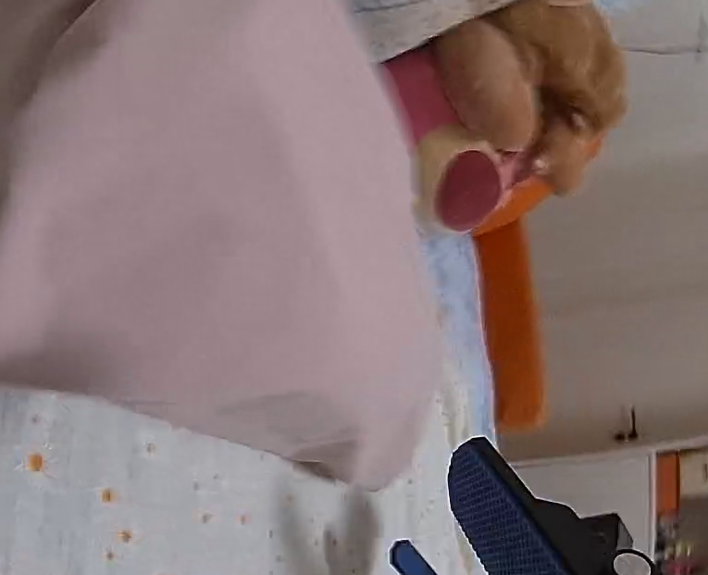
Q1. the brown soft toy @ (550, 67) further than 40 inches from cam
Return a boolean.
A1. false

Q2. What's the 3D distance the brown soft toy @ (550, 67) to the spot at pixel (592, 316)?
A2. 83.2 inches

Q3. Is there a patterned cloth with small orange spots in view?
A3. Yes, there is.

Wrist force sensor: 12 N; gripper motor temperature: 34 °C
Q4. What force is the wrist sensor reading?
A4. The wrist force sensor reads 12 N.

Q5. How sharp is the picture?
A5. Rather soft and blurry.

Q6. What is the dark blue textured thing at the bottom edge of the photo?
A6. It looks like a finger of the robot's gripper.

